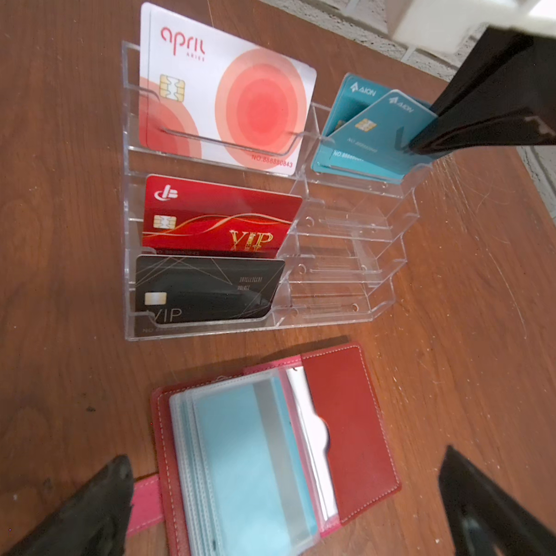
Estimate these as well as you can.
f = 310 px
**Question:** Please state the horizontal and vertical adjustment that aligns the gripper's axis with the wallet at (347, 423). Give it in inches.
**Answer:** Right 2 inches, down 4 inches.

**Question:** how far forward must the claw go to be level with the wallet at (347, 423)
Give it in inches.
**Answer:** ~4 inches.

